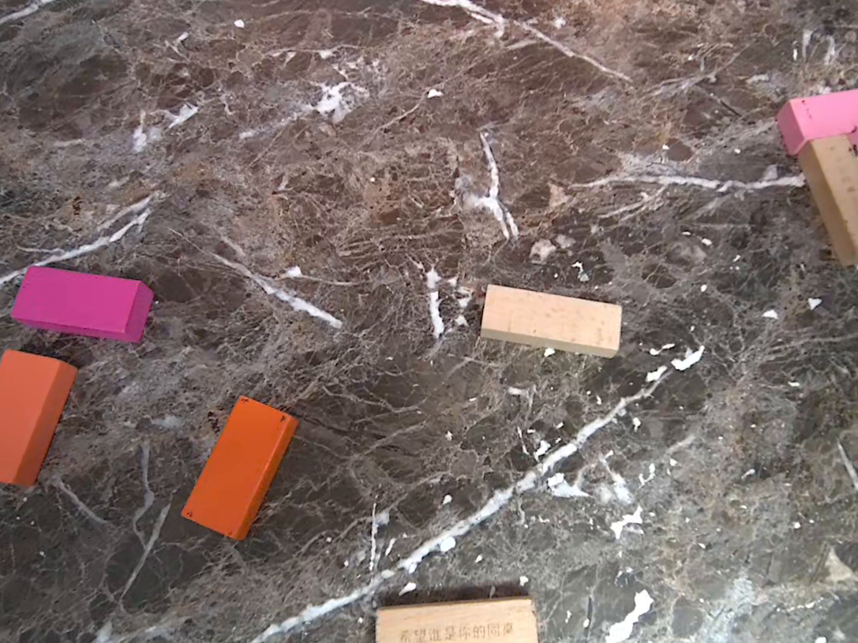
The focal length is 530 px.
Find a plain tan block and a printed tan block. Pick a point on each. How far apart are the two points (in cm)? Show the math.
Plain tan block: at (549, 319), depth ≈ 28.8 cm
Printed tan block: at (455, 635), depth ≈ 24.6 cm
Offset across the image ≈ 15.0 cm
Depth offset = 28.8 - 24.6 = 4.2 cm
Distance = √(offset across the image² + depth offset²) = √(15.0² + 4.2²) = 15.6 cm
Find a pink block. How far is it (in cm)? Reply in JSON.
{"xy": [833, 118], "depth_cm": 33.0}
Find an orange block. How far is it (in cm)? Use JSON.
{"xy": [16, 418], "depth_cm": 26.2}
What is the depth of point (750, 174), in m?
0.335
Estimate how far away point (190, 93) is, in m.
0.331
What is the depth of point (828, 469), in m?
0.288
